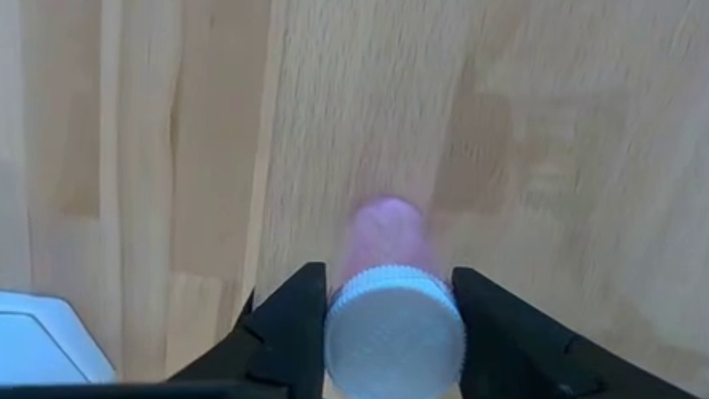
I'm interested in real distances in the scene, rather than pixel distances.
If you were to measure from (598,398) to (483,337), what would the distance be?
0.090ft

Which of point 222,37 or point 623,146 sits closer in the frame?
point 623,146

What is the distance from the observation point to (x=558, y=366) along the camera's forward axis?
63mm

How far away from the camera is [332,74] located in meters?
0.139

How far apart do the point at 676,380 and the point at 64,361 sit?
32.5 centimetres

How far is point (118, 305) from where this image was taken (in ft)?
1.106

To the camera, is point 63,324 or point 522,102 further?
point 63,324

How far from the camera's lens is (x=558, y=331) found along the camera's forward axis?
0.073 meters

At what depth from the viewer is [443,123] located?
0.141m

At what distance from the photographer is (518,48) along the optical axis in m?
0.134

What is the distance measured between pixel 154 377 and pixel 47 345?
7.3 centimetres

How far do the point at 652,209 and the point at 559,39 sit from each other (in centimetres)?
5.5

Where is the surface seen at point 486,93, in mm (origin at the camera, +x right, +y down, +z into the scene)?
(35, -28, 138)

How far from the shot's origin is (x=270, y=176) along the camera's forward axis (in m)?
0.150

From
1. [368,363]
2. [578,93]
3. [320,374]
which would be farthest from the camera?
[578,93]

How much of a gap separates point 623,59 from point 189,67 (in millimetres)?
226

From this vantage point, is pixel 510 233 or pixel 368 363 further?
pixel 510 233

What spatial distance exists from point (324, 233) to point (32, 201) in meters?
0.254

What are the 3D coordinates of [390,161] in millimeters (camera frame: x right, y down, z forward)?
(10, -11, 145)

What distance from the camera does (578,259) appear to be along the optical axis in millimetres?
150

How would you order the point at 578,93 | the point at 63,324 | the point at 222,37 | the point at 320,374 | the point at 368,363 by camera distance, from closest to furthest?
the point at 320,374
the point at 368,363
the point at 578,93
the point at 222,37
the point at 63,324

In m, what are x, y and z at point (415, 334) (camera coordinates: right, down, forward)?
(0.011, 0.023, 0.090)

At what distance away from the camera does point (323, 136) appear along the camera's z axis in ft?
0.475
